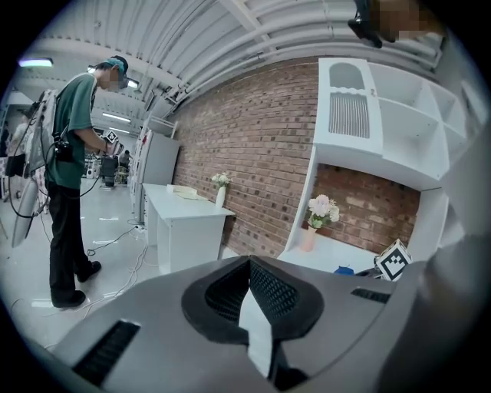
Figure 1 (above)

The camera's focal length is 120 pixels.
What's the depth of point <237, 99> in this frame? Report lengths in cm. approx. 111.9 cm
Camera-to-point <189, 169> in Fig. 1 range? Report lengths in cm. approx. 157.1 cm
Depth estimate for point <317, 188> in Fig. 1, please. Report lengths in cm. approx. 69.3 cm
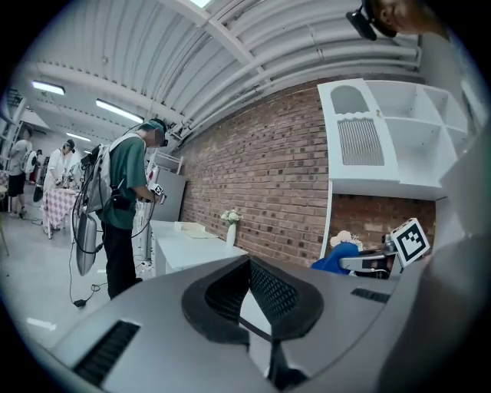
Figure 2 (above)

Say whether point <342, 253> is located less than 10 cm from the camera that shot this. no
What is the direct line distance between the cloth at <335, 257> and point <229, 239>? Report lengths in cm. approx. 88.6 cm
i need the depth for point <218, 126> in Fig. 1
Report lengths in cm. approx. 127.0 cm
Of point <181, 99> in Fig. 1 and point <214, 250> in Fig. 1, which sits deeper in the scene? point <181, 99> in Fig. 1
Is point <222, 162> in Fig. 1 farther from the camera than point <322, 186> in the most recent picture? yes
